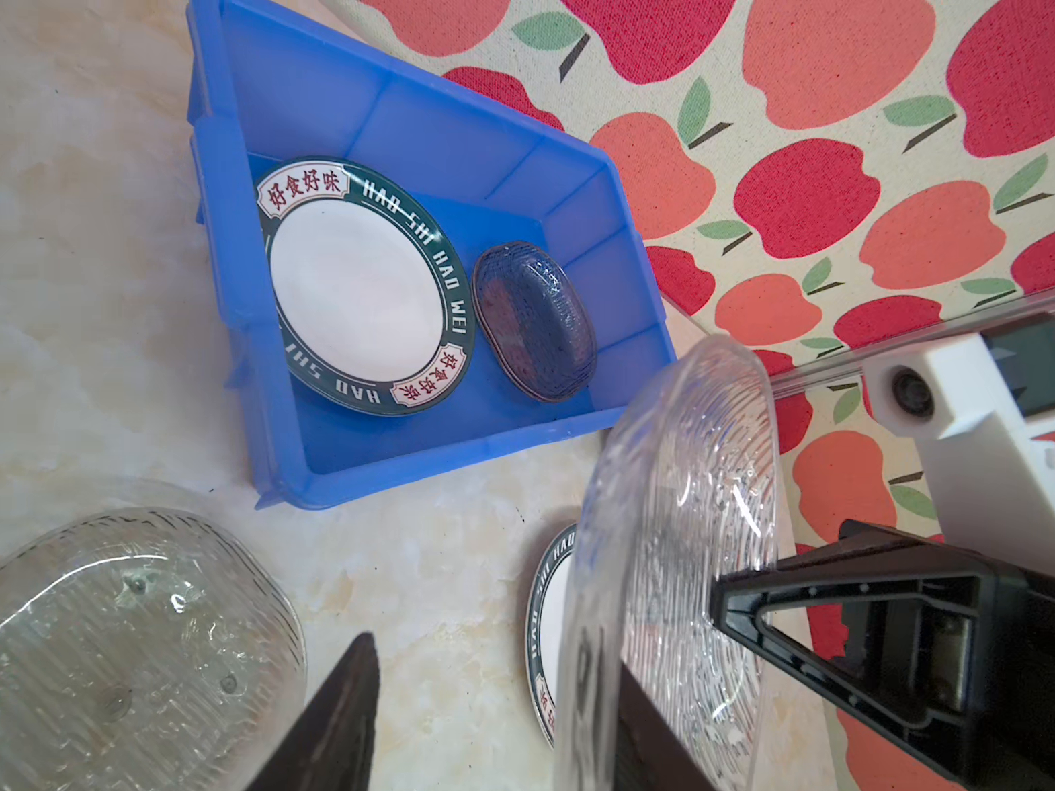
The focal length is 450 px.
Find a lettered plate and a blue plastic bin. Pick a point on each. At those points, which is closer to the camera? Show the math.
Lettered plate: pixel (366, 270), depth ≈ 33.0 cm
Blue plastic bin: pixel (290, 91), depth ≈ 27.6 cm
Compare the depths: 27.6 < 33.0
Closer: blue plastic bin
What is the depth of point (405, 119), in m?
0.321
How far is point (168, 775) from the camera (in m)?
0.205
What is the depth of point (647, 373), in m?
0.425
